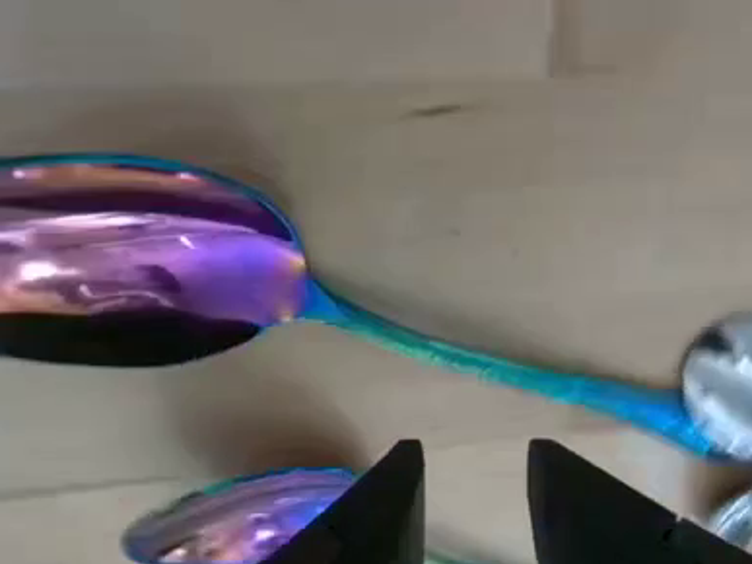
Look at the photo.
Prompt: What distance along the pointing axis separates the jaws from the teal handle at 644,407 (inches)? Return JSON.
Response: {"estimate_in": 2.2}

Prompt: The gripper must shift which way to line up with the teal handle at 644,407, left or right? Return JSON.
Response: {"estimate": "right"}

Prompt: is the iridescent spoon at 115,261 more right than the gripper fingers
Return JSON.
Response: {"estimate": false}

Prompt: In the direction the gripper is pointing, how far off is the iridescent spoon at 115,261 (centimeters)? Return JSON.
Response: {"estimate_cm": 0.9}

